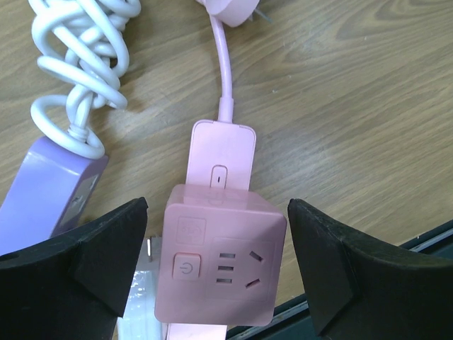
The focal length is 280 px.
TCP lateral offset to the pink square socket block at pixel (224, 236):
Right by 0.4cm
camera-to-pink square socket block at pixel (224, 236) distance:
12.8cm
